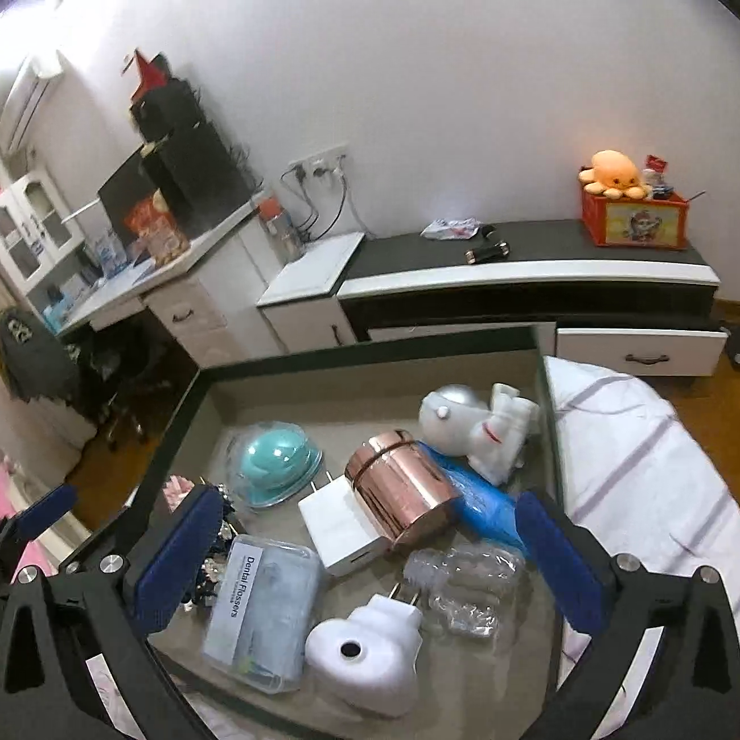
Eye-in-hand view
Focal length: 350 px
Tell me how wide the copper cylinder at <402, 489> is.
6.1 centimeters
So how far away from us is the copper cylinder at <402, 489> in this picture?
17.0 centimeters
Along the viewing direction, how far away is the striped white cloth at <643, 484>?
15.3 centimeters
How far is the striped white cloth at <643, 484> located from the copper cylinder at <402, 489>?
14.6 centimeters
